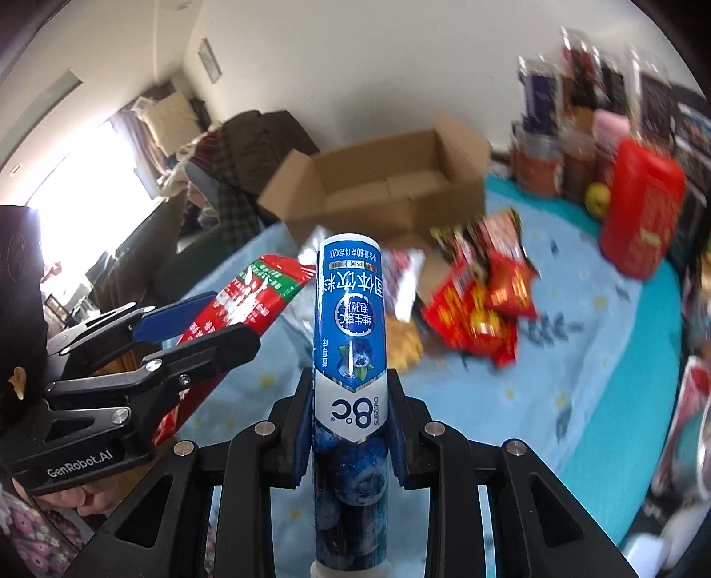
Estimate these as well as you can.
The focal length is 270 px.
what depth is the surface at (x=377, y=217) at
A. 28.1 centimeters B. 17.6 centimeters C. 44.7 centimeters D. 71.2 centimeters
A. 28.1 centimeters
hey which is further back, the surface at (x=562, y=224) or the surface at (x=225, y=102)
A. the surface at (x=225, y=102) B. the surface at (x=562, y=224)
A. the surface at (x=225, y=102)
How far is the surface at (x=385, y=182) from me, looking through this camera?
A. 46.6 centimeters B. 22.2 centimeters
A. 46.6 centimeters
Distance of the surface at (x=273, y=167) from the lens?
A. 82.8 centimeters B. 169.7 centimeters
A. 82.8 centimeters
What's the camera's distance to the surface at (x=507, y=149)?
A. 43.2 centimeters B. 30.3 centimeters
A. 43.2 centimeters
